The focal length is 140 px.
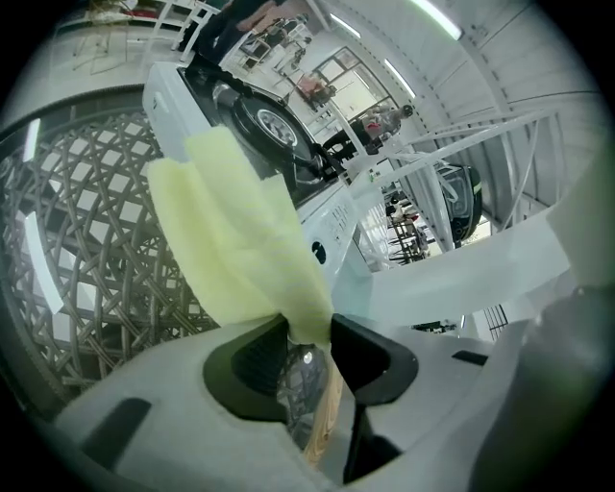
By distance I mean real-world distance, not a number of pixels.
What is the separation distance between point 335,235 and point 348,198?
13.5 centimetres

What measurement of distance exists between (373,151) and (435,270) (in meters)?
3.10

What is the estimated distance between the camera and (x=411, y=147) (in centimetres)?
164.7

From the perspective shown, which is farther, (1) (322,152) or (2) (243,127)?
(1) (322,152)

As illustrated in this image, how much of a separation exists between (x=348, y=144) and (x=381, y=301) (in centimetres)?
241.6

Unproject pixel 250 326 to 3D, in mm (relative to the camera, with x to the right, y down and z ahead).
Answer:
(-31, 46, 71)

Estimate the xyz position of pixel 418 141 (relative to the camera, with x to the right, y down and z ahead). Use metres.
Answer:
(1.363, -1.239, 1.285)

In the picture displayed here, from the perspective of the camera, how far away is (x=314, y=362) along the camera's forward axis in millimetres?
201

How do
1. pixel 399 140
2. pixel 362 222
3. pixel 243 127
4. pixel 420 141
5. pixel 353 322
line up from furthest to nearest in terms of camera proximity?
1. pixel 399 140
2. pixel 420 141
3. pixel 362 222
4. pixel 243 127
5. pixel 353 322

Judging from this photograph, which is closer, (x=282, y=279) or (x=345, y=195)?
(x=282, y=279)

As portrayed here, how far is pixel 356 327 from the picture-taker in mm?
71

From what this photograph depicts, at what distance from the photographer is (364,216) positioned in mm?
839

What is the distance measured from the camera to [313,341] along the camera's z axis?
0.301 ft

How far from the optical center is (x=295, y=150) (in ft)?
0.57

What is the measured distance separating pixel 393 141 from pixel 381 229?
451.4 cm

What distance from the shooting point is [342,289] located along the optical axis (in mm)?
318

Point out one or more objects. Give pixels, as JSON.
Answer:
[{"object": "yellow cloth", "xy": [244, 232]}]

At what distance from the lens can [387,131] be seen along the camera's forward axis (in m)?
1.73
